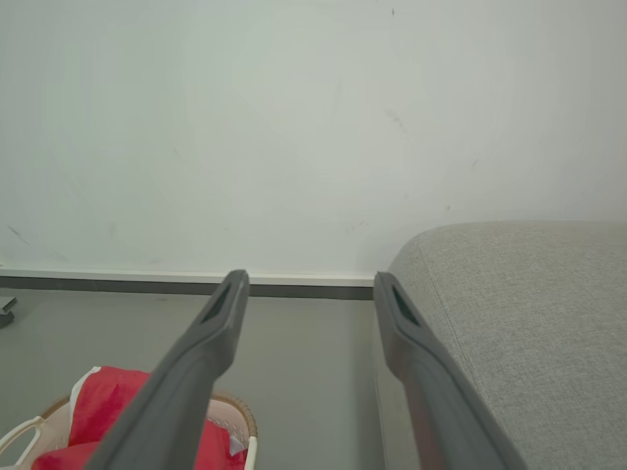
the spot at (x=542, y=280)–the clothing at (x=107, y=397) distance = 54.8 cm
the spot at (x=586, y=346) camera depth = 22.4 cm
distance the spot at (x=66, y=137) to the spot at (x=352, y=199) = 60.5 cm
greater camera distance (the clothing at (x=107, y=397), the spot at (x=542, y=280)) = the clothing at (x=107, y=397)
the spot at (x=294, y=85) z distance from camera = 58.5 cm
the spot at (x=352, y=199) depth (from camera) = 68.1 cm
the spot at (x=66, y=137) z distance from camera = 66.1 cm
